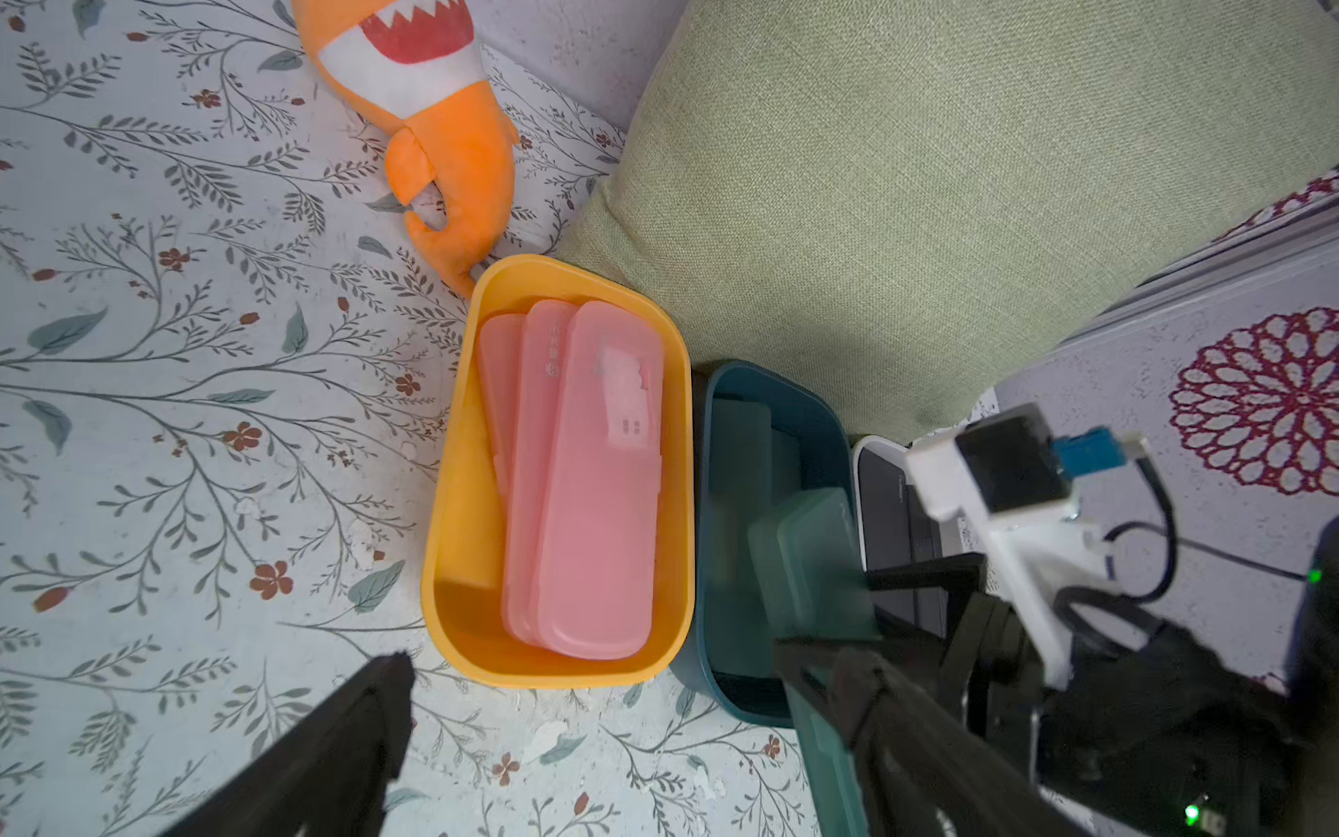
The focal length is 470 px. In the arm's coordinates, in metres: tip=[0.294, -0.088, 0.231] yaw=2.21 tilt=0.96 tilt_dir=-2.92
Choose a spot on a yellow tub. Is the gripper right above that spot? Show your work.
Yellow tub: at (462, 568)
Where the gripper would land: (467, 642)
Offset right in the image ≈ 0.002 m
Offset up in the image ≈ 0.037 m
Image right, in the arm's axes = (cos(yaw), sin(yaw)) = (cos(2.21), sin(2.21)) = (-0.597, 0.803)
Image up, in the arm's axes = (-sin(yaw), cos(yaw)) = (-0.803, -0.597)
Move = offset right · image right + offset up · image up = 0.002 · (-0.597, 0.803) + 0.037 · (-0.803, -0.597) = (-0.031, -0.020) m
Goal = tip + move = (0.294, -0.088) + (-0.031, -0.020) = (0.263, -0.108) m
Distance to move = √((-0.031)² + (-0.020)²) = 0.037 m
Lined up (within 0.02 m)? 0.037 ≥ 0.02, so no
